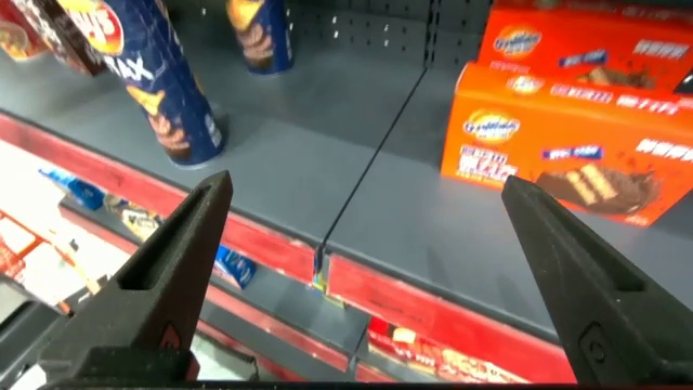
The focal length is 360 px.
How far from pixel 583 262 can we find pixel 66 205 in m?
1.11

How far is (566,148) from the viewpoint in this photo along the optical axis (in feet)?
0.90

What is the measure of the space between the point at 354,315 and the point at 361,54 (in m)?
0.46

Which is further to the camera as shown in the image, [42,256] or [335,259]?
[42,256]

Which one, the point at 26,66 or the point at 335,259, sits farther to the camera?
the point at 26,66

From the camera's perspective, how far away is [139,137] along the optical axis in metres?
0.41

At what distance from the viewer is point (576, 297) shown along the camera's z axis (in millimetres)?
85

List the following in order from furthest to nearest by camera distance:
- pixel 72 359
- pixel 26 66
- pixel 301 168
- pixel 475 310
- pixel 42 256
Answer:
pixel 42 256 → pixel 26 66 → pixel 301 168 → pixel 475 310 → pixel 72 359

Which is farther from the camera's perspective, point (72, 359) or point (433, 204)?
point (433, 204)

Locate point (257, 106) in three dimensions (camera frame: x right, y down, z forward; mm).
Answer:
(-111, -102, 432)

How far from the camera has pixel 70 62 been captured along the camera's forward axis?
506 mm

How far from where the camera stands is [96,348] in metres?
0.06

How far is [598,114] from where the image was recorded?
24.7 cm

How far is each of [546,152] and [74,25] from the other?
58.0cm

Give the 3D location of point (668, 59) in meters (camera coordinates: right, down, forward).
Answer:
(0.278, -0.115, 0.315)

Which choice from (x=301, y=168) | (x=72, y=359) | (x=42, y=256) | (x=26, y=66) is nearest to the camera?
(x=72, y=359)

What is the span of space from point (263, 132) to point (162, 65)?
13.0cm

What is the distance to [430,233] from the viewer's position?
31.1 centimetres

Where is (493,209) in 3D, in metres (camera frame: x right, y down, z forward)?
(0.129, 0.017, 0.321)

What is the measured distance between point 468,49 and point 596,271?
39.6cm

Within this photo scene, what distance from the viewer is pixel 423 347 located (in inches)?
20.70

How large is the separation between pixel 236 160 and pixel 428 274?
0.23 meters

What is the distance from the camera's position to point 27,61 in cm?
55.0
